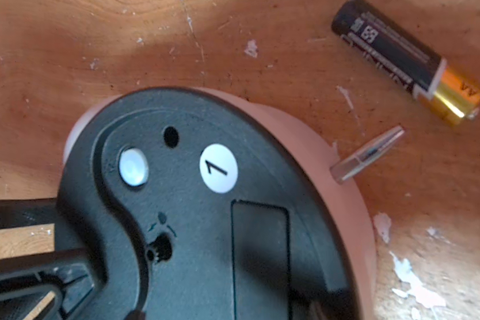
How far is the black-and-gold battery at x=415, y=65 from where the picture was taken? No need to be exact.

12 cm

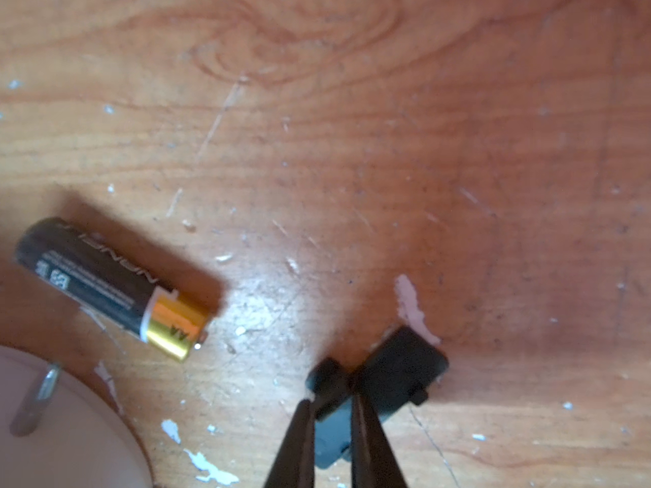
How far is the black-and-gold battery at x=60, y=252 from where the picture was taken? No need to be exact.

8 cm

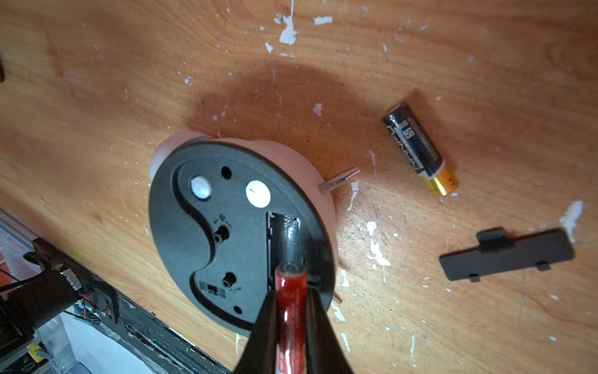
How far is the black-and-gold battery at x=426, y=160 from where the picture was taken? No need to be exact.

10 cm

